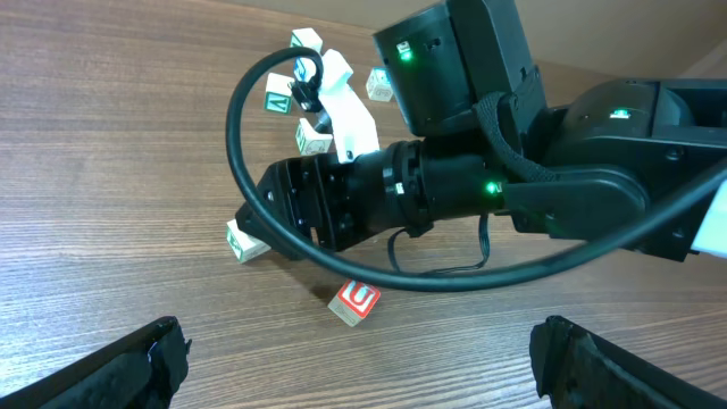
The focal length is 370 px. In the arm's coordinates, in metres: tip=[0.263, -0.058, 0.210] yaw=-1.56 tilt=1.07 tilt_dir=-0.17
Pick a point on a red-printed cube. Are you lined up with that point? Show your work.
Red-printed cube: pixel (356, 301)
Where the gripper would land if it went straight down: (269, 408)
Gap right in the image ≈ 0.057 m
Gap up in the image ≈ 0.079 m
Image right, in the arm's axes = (cos(yaw), sin(yaw)) = (cos(-1.56), sin(-1.56)) = (0.011, -1.000)
Image up, in the arm's axes = (-sin(yaw), cos(yaw)) = (1.000, 0.011)
Move = gap right × image right + gap up × image up = 0.057 × (0.011, -1.000) + 0.079 × (1.000, 0.011) = (0.080, -0.056) m
New position = tip + move = (0.263, -0.058) + (0.080, -0.056) = (0.343, -0.114) m
Distance to move = √(0.080² + (-0.056)²) = 0.098 m
Lined up (within 0.02 m)? 0.098 ≥ 0.02, so no
